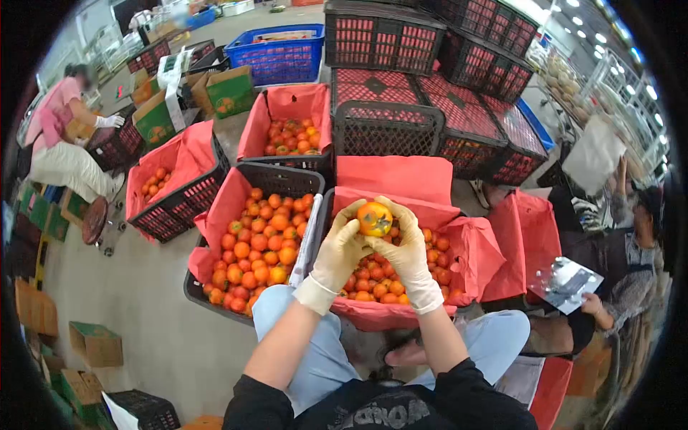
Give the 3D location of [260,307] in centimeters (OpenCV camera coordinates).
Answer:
(-15.2, 16.2, 37.6)

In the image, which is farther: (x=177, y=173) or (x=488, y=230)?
(x=177, y=173)

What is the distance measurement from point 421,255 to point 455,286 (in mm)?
451

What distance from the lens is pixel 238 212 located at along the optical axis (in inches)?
30.94

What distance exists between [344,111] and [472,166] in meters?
0.594

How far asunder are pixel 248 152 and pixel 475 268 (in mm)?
883

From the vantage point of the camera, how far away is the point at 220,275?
61.8 cm

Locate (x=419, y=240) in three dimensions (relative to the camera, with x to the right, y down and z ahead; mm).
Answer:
(126, 31, 340)

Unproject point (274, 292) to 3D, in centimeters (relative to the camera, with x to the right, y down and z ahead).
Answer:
(-12.4, 13.1, 38.5)

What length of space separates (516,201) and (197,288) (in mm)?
1217

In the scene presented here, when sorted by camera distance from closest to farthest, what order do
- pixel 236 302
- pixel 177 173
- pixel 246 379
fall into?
pixel 246 379 < pixel 236 302 < pixel 177 173

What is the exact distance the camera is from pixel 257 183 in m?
0.790

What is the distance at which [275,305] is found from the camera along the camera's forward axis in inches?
14.26

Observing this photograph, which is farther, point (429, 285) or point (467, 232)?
point (467, 232)

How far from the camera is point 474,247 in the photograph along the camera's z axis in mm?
609

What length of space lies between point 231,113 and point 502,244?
5.463 feet

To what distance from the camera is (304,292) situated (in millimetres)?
317

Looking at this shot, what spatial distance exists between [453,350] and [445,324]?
0.062 m

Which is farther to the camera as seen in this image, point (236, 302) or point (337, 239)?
point (236, 302)

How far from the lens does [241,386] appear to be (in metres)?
0.261

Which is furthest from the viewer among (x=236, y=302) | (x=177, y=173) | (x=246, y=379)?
(x=177, y=173)

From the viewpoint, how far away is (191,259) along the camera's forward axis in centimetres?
52.4

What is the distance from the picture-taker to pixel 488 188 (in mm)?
1058
